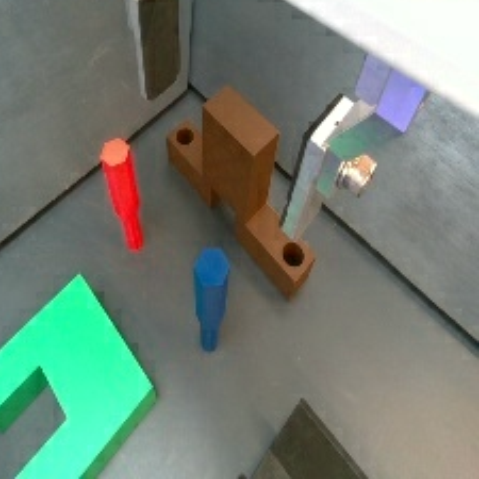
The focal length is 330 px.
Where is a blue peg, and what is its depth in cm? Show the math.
Pixel: (211, 296)
Opposite edges: (196, 299), (226, 299)
Size in pixels = 226 - 196 = 30 px
Real size ≈ 2.0 cm
Depth = focal length · real size / size in pixels = 330 · 2.0 / 30 = 22.0 cm
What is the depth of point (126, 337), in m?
0.29
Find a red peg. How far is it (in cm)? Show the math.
Pixel: (122, 190)
Opposite edges: (112, 139), (134, 249)
Size in pixels = √((134 - 112)² + (249 - 139)²) = 112 px
Real size ≈ 9.6 cm
Depth = focal length · real size / size in pixels = 330 · 9.6 / 112 = 28.3 cm
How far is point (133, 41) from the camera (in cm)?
38.9
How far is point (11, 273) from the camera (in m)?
0.32
